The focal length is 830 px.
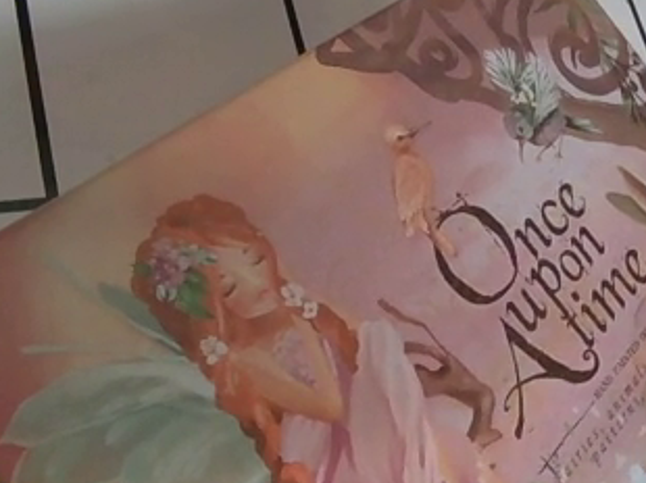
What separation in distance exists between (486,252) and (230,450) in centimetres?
8.5

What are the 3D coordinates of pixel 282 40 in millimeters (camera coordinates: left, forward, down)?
(15, 320, -78)

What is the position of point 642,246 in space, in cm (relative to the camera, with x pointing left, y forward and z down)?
(-9.7, 24.3, 0.2)

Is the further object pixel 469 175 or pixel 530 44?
pixel 530 44

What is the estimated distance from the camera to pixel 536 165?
0.775 ft

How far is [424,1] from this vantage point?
24.0cm

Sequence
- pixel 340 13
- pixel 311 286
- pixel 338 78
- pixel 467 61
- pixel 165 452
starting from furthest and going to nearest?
pixel 340 13
pixel 467 61
pixel 338 78
pixel 311 286
pixel 165 452

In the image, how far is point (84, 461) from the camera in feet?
0.558

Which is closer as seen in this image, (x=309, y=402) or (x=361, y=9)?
(x=309, y=402)

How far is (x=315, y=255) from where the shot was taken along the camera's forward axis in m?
0.200

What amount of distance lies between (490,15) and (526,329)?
0.326 feet

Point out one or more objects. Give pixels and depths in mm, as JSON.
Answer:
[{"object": "tin", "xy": [357, 365], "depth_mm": 196}]

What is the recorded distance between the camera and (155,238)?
189 millimetres

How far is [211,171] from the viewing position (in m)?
0.196

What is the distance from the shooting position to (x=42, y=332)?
17.6 cm

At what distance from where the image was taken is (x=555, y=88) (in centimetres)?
25.0

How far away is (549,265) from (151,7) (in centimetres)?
17.3

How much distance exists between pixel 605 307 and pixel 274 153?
0.340 ft
